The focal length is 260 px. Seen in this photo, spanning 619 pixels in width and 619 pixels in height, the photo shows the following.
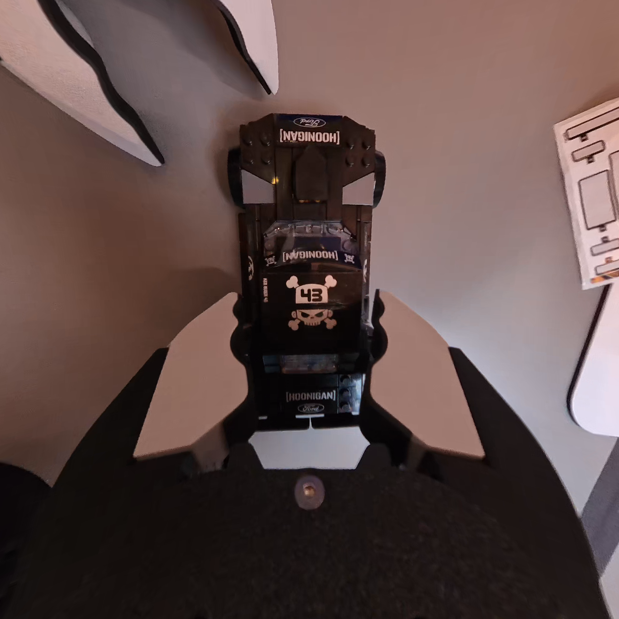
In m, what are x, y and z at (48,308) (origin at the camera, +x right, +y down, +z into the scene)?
(-0.154, -0.001, 0.154)

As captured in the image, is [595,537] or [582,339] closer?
[582,339]

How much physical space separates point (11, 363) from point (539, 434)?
0.361 meters

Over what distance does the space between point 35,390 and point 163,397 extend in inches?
6.27

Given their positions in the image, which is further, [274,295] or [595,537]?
[595,537]

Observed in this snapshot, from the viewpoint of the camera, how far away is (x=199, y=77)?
0.460ft

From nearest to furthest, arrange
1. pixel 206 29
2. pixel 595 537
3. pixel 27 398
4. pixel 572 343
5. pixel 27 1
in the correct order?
pixel 27 1 → pixel 206 29 → pixel 27 398 → pixel 572 343 → pixel 595 537

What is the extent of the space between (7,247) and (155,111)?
114 mm

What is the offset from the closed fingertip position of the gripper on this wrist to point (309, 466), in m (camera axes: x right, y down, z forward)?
(0.000, 0.120, 0.041)

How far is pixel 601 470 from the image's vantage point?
20.5 cm

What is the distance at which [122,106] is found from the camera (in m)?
0.113

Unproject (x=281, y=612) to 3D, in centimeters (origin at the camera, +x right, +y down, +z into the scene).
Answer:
(-0.4, 4.3, 3.7)

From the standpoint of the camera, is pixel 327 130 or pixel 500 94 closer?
pixel 327 130

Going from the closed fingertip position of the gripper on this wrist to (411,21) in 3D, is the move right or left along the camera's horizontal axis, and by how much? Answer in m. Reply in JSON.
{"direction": "right", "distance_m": 0.056}

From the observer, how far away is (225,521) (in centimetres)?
4.6

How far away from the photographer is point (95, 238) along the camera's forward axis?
149 millimetres

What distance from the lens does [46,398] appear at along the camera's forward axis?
0.533ft

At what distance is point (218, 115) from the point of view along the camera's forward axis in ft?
0.472

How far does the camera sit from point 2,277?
5.86 inches

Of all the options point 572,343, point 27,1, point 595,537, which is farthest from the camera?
point 595,537

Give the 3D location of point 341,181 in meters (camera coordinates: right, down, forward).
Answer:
(0.015, -0.062, 0.125)

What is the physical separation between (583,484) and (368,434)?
259 millimetres

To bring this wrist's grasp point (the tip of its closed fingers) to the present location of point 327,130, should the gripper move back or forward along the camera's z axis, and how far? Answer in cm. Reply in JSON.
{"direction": "back", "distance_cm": 2.3}

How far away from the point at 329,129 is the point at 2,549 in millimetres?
302

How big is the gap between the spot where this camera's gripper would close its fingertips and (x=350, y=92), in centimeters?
11.7

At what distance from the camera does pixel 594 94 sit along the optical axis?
156 millimetres

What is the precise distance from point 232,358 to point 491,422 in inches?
2.95
